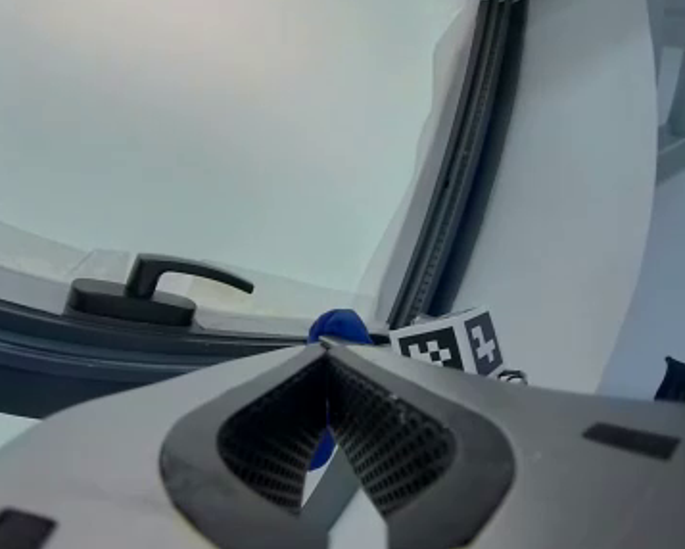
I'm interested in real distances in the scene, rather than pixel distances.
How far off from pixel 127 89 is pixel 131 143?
0.163 ft

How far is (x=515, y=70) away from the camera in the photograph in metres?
0.423

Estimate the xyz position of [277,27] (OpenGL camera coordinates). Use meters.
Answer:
(-0.070, 0.264, -0.236)

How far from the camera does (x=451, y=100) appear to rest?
444mm

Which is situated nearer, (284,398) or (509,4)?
(284,398)

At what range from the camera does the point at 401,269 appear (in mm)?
501

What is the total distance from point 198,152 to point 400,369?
26.5 cm

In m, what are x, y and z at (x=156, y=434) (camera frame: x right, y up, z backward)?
(-0.043, -0.041, -0.061)

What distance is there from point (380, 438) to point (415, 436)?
1.7cm

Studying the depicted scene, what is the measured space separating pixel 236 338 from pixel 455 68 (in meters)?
0.566

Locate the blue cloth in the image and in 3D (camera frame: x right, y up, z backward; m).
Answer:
(338, 327), at (-0.004, -0.063, -0.353)

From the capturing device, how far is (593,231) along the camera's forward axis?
13.94 inches

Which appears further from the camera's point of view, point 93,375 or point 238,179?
point 238,179

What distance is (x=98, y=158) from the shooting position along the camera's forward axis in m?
0.192

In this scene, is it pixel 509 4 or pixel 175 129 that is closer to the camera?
pixel 175 129

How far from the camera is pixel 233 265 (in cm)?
32.3

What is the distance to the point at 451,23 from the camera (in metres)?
0.395

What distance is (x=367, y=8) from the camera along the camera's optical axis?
0.291 metres
